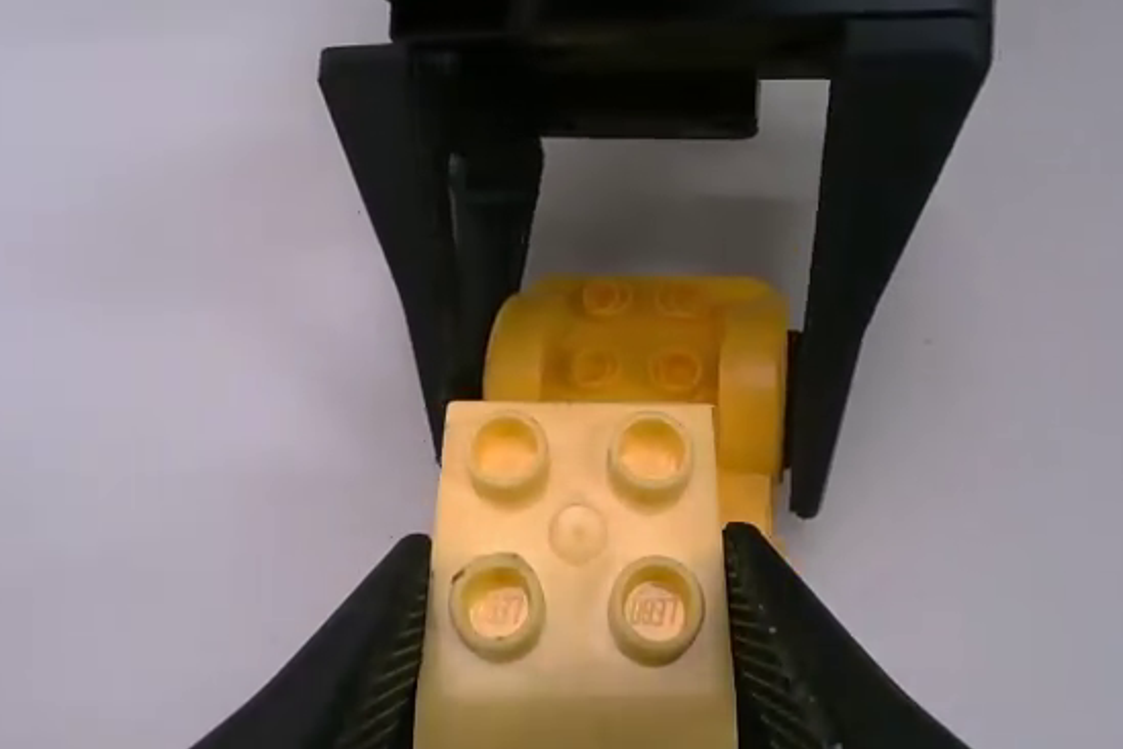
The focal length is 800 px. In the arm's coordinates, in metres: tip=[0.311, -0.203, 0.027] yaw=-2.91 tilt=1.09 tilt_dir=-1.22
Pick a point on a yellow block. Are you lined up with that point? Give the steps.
Yellow block: at (577, 707)
Spot straight below the gripper: (578, 573)
Gap right in the picture ~ 0.002 m
Gap up in the picture ~ -0.016 m
Picture right, in the arm's axes = (cos(yaw), sin(yaw)) = (cos(-2.91), sin(-2.91)) = (-0.973, -0.230)
Picture up, in the arm's axes = (-sin(yaw), cos(yaw)) = (0.230, -0.973)
Move = gap right * picture right + gap up * picture up = 0.002 * (-0.973, -0.230) + (-0.016) * (0.230, -0.973) = (-0.006, 0.015) m
Target = tip + move = (0.311, -0.203) + (-0.006, 0.015) = (0.305, -0.188) m
Length of the move = sqrt((-0.006)**2 + 0.015**2) = 0.016 m
Lined up (within 0.02 m)? 0.016 < 0.02, so yes
